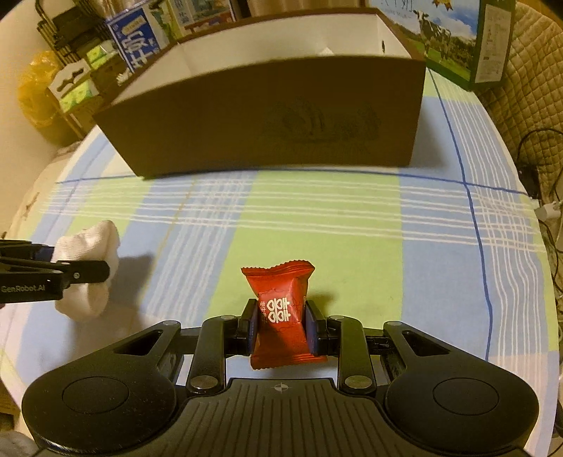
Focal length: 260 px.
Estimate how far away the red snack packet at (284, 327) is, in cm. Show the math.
True size ≈ 5.3 cm
Edges: (277, 265), (289, 364)
Apparent size = sqrt((289 - 277)^2 + (364 - 265)^2) = 100 px
Distance from the camera = focal length * true size / apparent size = 260 * 5.3 / 100 = 13.8 cm
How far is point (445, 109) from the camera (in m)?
0.278
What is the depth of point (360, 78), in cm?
16.6
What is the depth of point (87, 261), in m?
0.175
